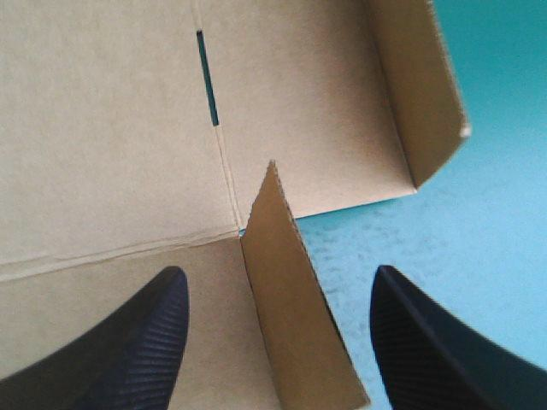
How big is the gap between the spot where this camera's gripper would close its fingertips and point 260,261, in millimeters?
75

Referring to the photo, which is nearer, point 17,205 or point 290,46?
point 17,205

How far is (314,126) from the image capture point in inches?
10.23

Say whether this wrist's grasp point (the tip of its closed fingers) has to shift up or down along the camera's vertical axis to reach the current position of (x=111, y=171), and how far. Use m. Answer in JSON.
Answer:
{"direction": "up", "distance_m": 0.040}

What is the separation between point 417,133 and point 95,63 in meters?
0.19

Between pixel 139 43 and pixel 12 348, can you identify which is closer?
pixel 12 348

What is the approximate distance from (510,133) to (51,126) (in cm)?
28.1

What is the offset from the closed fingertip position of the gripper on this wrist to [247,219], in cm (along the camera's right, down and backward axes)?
(-1.6, -1.3, -11.4)

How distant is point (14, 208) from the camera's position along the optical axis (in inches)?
8.38

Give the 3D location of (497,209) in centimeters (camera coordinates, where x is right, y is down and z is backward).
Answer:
(14.1, 1.5, -26.7)

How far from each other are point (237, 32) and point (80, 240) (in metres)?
0.15

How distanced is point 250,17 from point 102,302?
188 mm

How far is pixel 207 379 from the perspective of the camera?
0.21 m

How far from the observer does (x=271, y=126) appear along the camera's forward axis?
253 millimetres

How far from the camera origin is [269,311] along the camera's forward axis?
0.20 meters

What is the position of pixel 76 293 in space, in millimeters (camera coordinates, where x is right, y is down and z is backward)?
(-97, 53, -210)

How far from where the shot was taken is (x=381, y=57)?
0.28 meters

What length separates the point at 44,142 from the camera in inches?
8.79

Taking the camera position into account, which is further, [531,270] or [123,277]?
[531,270]

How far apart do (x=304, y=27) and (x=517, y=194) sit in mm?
174

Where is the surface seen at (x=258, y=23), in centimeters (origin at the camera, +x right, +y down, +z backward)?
(-0.9, -10.3, -26.9)

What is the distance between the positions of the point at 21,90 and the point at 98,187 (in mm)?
67

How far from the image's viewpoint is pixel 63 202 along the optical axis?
0.22 metres

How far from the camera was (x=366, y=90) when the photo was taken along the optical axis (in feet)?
0.90

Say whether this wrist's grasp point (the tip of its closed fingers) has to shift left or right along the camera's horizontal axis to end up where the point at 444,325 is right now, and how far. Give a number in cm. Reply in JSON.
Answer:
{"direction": "right", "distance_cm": 3.4}
